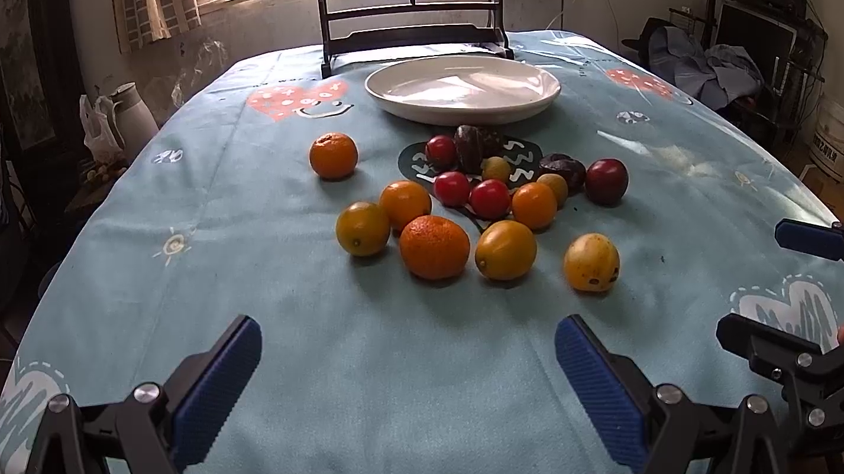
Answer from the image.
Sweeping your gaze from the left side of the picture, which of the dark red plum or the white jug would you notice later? The dark red plum.
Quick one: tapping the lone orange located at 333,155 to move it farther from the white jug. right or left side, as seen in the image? Left.
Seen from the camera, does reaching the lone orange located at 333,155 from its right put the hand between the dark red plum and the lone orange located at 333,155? Yes.
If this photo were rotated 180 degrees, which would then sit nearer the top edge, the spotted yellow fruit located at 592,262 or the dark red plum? The spotted yellow fruit.
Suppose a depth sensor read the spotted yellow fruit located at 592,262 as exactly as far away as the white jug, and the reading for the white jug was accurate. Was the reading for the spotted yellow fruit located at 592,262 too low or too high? Too high.
